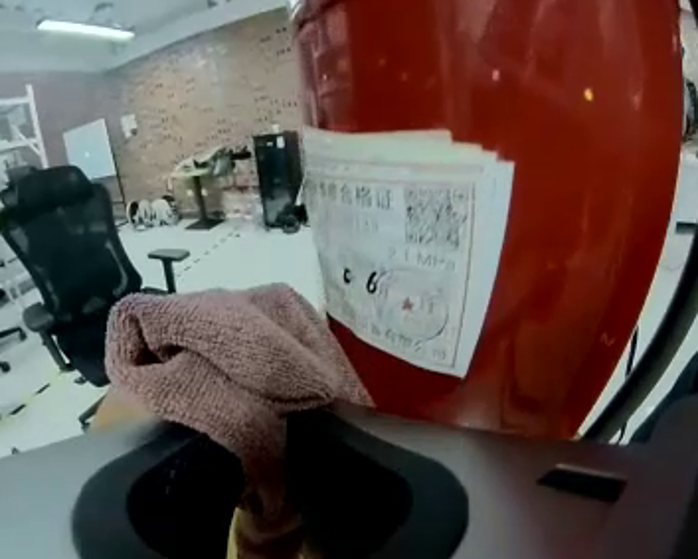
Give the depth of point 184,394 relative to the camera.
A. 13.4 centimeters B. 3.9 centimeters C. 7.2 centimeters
C. 7.2 centimeters
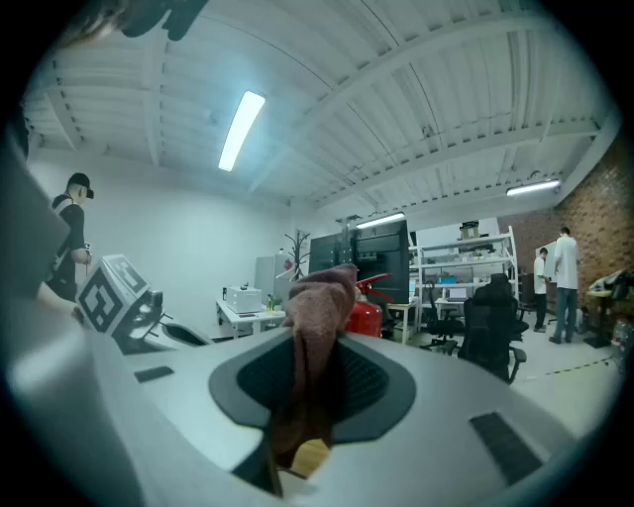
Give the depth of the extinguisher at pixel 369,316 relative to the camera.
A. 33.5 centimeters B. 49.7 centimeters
A. 33.5 centimeters
